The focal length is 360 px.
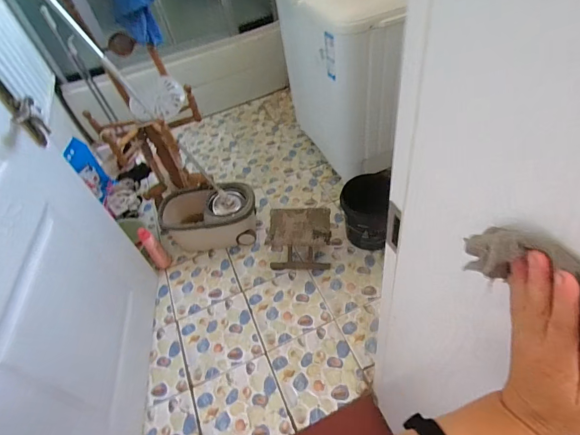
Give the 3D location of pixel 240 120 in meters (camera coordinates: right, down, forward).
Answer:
(-0.326, -0.641, 2.397)

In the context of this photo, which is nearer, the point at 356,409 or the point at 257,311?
the point at 356,409

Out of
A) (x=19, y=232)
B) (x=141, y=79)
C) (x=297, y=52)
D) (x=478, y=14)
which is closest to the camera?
(x=478, y=14)

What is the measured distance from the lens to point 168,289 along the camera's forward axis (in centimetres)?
161.2

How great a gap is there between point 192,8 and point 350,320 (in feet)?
6.24

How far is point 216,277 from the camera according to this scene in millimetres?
1630

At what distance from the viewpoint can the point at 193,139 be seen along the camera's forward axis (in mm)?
2325

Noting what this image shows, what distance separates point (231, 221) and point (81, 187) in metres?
0.60

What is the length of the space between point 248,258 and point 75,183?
0.77 metres

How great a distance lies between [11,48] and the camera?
1.55 metres

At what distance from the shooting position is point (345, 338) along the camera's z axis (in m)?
1.39

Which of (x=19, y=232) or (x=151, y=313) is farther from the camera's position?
(x=151, y=313)

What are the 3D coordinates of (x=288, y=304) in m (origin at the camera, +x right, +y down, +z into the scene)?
(-0.006, 0.363, 1.502)

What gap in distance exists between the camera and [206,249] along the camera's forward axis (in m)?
1.72

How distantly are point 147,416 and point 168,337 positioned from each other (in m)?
0.29

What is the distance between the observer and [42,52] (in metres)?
1.86

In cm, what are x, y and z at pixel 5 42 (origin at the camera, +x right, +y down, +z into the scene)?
(-117.9, -72.4, 151.9)

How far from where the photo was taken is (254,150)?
221.9cm

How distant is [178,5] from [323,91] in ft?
3.40

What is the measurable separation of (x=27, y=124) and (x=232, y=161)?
123.7cm

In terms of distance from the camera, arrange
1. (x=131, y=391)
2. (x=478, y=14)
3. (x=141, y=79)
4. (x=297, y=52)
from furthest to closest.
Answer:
(x=297, y=52)
(x=141, y=79)
(x=131, y=391)
(x=478, y=14)

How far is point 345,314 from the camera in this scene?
1.45 meters

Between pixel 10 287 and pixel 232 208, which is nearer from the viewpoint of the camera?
pixel 10 287
